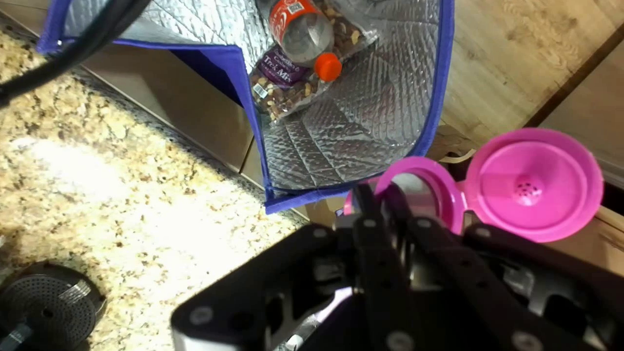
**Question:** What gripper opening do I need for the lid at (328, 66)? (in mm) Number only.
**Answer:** 31

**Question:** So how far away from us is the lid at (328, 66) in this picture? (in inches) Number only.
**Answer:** 16.8

